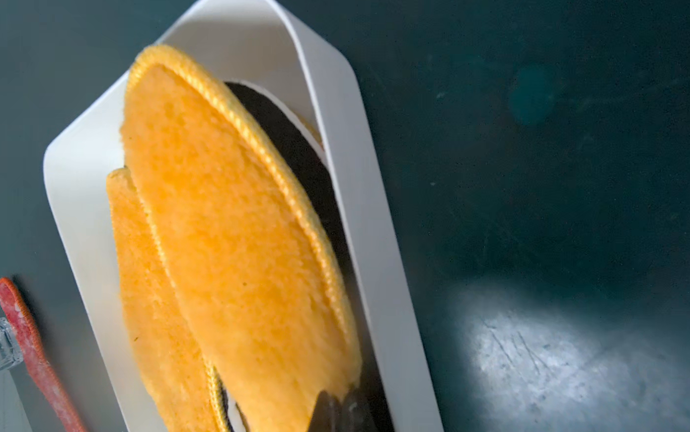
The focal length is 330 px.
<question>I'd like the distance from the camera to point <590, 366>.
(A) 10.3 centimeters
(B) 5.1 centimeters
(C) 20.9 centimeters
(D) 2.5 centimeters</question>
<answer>A</answer>
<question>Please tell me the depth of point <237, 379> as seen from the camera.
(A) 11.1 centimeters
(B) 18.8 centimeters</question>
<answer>A</answer>
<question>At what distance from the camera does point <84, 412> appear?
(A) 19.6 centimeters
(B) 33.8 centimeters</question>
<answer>B</answer>
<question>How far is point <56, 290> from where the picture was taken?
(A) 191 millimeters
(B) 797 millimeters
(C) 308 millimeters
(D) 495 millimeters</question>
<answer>C</answer>
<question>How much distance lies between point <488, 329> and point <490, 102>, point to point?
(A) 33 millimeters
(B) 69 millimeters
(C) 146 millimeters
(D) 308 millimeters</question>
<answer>B</answer>
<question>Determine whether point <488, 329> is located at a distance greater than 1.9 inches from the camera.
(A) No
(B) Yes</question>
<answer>B</answer>
